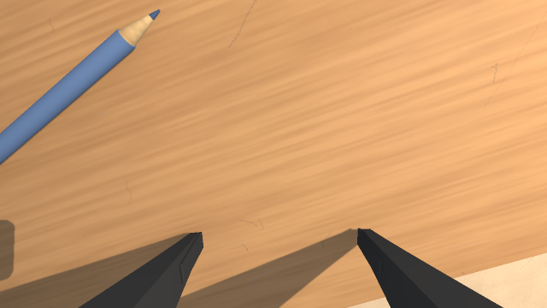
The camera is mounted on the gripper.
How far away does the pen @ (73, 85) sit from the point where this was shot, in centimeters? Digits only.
9.7

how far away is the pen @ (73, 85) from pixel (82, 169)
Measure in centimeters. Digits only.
4.3

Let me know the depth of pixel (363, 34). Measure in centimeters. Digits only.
9.9

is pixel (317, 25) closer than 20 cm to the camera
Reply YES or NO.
YES

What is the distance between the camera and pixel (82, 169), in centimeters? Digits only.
11.3

